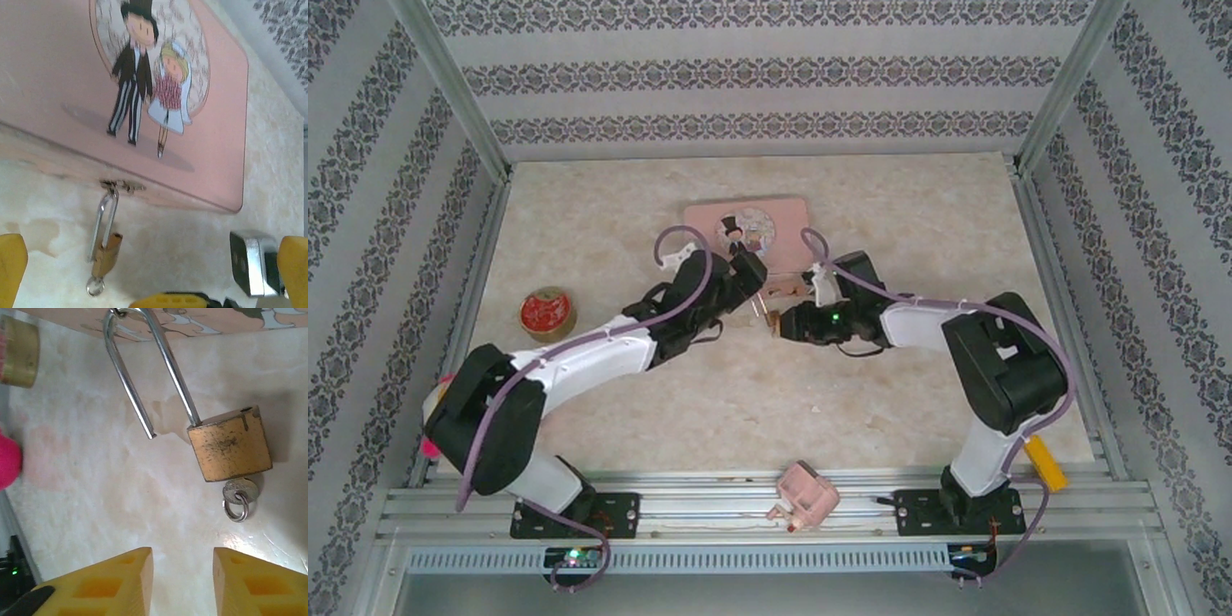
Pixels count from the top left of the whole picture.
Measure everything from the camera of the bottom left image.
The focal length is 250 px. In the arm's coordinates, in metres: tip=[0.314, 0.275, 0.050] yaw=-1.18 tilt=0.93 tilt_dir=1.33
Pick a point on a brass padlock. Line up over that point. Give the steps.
Brass padlock: at (229, 449)
Where the gripper would land: (242, 541)
Offset right in the image ≈ 0.009 m, ignoring height (the point only appears left of the landing spot because of the viewpoint)
Offset up in the image ≈ 0.042 m
Image right, in the arm's axes = (cos(yaw), sin(yaw)) = (cos(-1.18), sin(-1.18)) = (0.381, -0.925)
Image up, in the arm's axes = (-sin(yaw), cos(yaw)) = (0.925, 0.381)
Move = offset right × image right + offset up × image up = 0.009 × (0.381, -0.925) + 0.042 × (0.925, 0.381) = (0.042, 0.008) m
Target = tip + move = (0.314, 0.275) + (0.042, 0.008) = (0.356, 0.283) m
Distance to move = √(0.042² + 0.008²) = 0.043 m
Lined up to begin with (within 0.02 m)? 0.043 ≥ 0.02, so no
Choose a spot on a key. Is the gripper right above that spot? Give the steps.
Key: at (239, 491)
Where the gripper would land: (242, 541)
Offset right in the image ≈ 0.000 m
Offset up in the image ≈ 0.024 m
Image right, in the arm's axes = (cos(yaw), sin(yaw)) = (cos(-1.18), sin(-1.18)) = (0.381, -0.925)
Image up, in the arm's axes = (-sin(yaw), cos(yaw)) = (0.925, 0.381)
Move = offset right × image right + offset up × image up = 0.000 × (0.381, -0.925) + 0.024 × (0.925, 0.381) = (0.022, 0.009) m
Target = tip + move = (0.314, 0.275) + (0.022, 0.009) = (0.336, 0.284) m
Distance to move = √(0.022² + 0.009²) = 0.024 m
Lined up (within 0.02 m)? 0.024 ≥ 0.02, so no
